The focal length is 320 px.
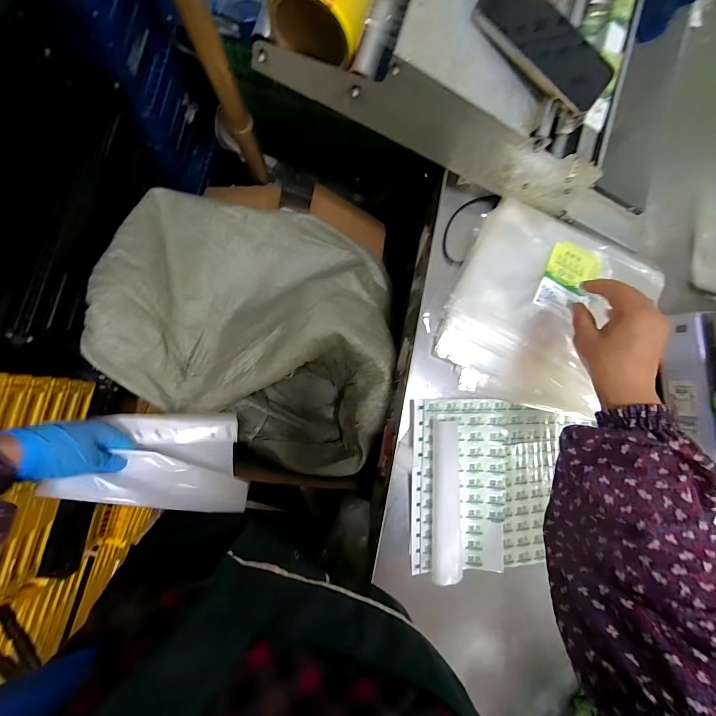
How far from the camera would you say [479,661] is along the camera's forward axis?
446 mm

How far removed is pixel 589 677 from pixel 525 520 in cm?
21.3

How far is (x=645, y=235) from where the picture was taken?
0.574 meters

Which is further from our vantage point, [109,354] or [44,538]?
[44,538]

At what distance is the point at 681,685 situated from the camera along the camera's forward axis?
214 millimetres

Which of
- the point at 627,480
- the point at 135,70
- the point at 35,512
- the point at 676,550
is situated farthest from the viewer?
the point at 35,512

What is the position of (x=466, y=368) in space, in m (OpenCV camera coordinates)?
(0.155, 0.015, 0.463)

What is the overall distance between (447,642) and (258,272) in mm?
645

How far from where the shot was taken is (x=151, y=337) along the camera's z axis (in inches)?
18.92

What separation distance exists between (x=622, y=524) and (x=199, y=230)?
703 mm

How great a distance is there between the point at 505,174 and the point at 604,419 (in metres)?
0.330

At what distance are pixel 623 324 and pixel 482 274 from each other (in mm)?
181

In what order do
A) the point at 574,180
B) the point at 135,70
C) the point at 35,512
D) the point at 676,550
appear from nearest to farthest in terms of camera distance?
the point at 676,550
the point at 574,180
the point at 135,70
the point at 35,512

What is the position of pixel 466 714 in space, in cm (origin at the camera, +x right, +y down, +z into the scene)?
(6.3, 20.6, 18.7)

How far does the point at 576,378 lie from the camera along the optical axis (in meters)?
0.420

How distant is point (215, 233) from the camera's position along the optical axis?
586 mm

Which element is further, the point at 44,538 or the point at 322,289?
the point at 44,538

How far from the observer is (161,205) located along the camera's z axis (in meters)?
0.565

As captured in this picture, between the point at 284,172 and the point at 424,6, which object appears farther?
the point at 284,172

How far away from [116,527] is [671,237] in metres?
1.401

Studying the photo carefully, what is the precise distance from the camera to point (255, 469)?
22.17 inches

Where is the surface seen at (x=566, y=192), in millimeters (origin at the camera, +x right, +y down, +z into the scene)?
(277, -220, 430)

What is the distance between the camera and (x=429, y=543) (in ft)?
1.427
